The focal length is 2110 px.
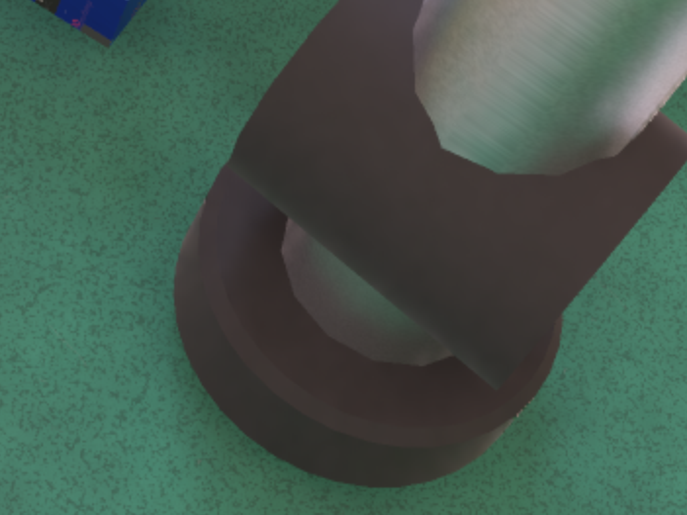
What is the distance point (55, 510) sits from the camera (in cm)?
58.5

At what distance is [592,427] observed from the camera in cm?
65.8

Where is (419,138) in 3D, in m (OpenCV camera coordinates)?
(0.019, -0.030, 0.532)

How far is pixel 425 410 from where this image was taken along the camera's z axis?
1.964 ft

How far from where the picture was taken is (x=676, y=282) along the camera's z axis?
2.294ft

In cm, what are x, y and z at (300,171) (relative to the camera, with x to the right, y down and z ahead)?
(-1.1, -2.2, 54.7)

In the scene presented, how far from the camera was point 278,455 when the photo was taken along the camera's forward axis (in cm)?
61.0

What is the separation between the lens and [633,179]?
1.747 ft

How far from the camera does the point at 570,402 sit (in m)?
0.66

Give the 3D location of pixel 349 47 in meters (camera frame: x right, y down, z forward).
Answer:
(0.001, -0.053, 0.534)

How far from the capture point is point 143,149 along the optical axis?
65.6 centimetres

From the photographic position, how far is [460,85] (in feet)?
1.71
